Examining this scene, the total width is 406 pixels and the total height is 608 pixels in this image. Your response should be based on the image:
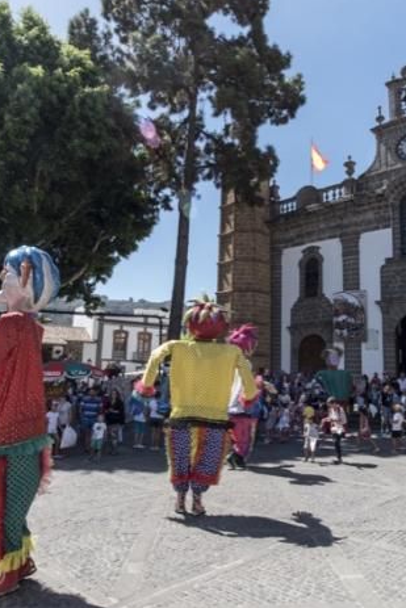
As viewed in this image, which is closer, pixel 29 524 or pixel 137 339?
pixel 29 524

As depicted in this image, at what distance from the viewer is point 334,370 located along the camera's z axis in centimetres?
1076

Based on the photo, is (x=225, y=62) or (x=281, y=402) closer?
(x=281, y=402)

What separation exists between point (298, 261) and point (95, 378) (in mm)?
9989

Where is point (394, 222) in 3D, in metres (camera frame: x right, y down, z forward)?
(7.26, -3.09, 19.81)

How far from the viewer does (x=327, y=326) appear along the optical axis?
21078 millimetres

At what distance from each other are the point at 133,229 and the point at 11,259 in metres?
11.8

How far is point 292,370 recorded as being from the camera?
22.0 meters

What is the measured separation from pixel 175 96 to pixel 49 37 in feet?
18.6

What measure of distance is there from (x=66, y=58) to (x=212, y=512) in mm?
12254

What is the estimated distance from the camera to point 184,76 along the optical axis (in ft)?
58.2

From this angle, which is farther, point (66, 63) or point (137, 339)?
point (137, 339)

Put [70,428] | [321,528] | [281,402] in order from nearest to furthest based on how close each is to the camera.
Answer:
[321,528]
[70,428]
[281,402]

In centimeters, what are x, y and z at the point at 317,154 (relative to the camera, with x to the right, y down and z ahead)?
(504, -660, 2310)

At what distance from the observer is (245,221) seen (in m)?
22.9

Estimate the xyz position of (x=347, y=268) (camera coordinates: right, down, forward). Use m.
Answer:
(5.74, -1.41, 20.90)

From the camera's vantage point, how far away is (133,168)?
50.8 ft

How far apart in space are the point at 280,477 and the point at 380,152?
1698 centimetres

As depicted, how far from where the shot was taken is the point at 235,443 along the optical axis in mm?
8481

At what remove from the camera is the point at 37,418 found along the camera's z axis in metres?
3.66

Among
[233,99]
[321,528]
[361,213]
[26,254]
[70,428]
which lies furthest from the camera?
[361,213]

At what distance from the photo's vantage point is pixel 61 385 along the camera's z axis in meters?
14.7

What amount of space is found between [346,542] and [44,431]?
2.49 meters
